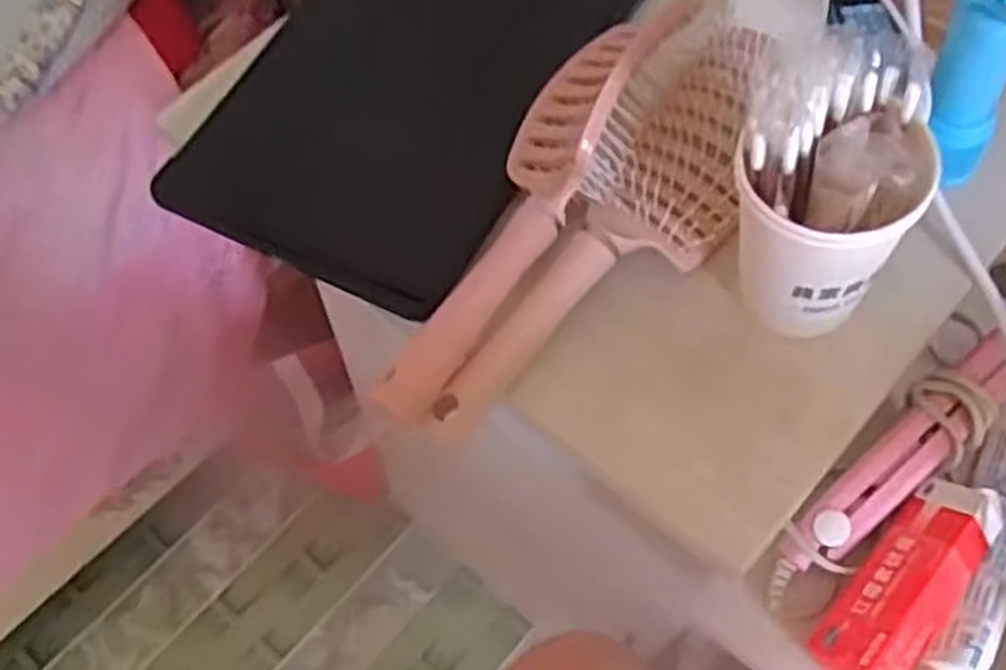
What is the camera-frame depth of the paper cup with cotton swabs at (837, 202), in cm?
38.5
